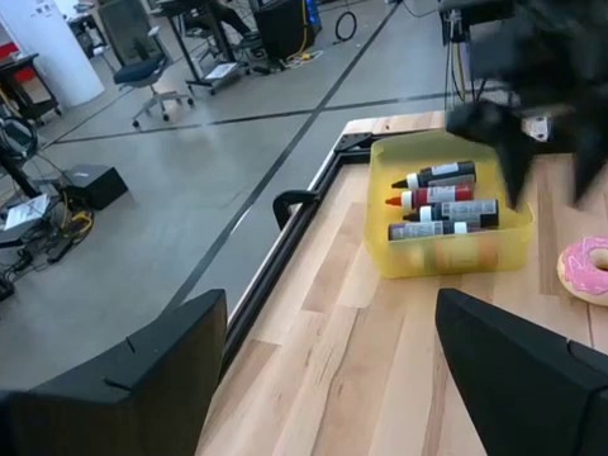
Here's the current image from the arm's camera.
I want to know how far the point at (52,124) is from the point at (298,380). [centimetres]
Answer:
637.2
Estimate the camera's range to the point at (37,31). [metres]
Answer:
5.062
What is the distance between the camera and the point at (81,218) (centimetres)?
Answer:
296.8
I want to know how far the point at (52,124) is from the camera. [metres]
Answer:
5.552
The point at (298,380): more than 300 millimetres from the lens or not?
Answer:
Yes.
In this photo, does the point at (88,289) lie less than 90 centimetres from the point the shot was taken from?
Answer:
No.
